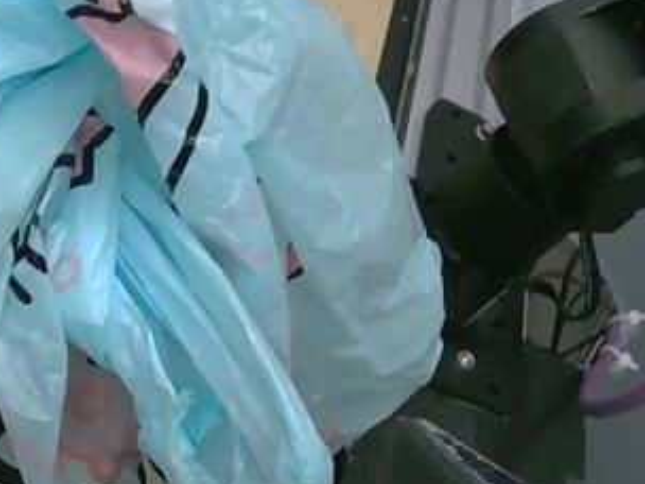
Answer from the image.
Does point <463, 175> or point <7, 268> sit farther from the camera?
Point <463, 175>.
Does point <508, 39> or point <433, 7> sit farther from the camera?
Point <433, 7>.
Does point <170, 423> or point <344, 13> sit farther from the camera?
Point <344, 13>.
